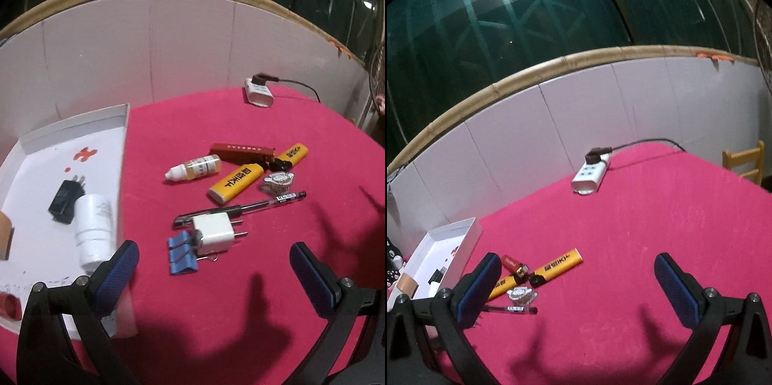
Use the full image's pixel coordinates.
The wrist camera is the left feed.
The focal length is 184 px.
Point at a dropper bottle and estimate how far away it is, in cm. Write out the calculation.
Location: (194, 171)
Opposite edges: (165, 177), (221, 162)
Size in pixels = √((221 - 165)² + (177 - 162)²) = 58 px
True size ≈ 6.2 cm
Distance = focal length × true size / size in pixels = 184 × 6.2 / 58 = 19.7 cm
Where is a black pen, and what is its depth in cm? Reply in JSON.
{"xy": [240, 209], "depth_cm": 16.9}
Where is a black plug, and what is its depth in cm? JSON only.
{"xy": [65, 200], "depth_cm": 14.2}
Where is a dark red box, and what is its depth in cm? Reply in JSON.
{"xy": [243, 151], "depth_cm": 20.8}
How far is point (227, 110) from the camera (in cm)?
32.0
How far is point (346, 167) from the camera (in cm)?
24.2
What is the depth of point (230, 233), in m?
0.134
